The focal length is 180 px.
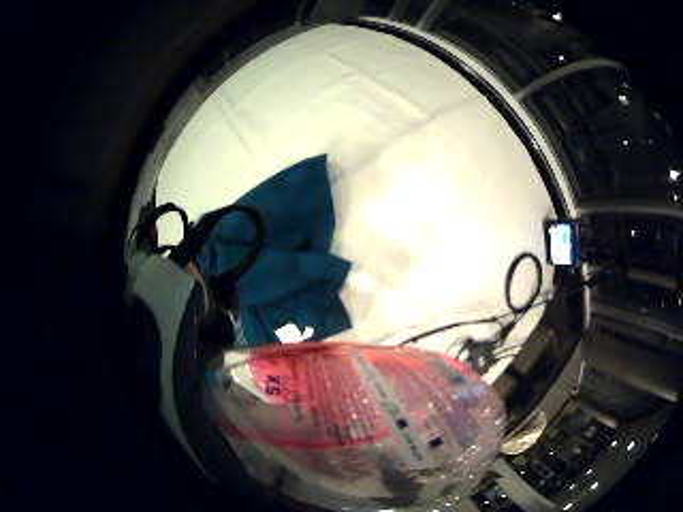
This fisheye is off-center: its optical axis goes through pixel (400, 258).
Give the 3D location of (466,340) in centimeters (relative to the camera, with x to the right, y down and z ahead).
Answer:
(14.0, 17.4, 32.9)

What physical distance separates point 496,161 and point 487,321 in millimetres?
342

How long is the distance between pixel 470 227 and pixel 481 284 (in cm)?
11.5

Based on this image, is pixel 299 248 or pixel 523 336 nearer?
pixel 299 248

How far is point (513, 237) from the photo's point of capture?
12.89 inches

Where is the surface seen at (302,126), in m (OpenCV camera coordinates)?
(-0.167, -0.223, 0.209)

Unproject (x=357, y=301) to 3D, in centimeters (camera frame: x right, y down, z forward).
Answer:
(-6.8, 6.9, 26.6)

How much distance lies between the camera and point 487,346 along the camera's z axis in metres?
0.333

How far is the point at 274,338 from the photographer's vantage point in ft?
0.739

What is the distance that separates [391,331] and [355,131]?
1.136ft

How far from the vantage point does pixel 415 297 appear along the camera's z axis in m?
0.287

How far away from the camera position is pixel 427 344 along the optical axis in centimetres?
30.7

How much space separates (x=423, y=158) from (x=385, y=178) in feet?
0.253

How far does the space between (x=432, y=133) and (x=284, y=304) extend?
0.381 meters

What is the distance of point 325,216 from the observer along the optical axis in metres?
0.222

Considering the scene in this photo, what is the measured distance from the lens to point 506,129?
1.001ft

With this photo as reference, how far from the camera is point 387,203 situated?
26.0 centimetres

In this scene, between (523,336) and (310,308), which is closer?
(310,308)

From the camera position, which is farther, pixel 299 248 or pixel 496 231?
pixel 496 231

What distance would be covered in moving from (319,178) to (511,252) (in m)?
0.382

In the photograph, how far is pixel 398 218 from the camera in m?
0.266
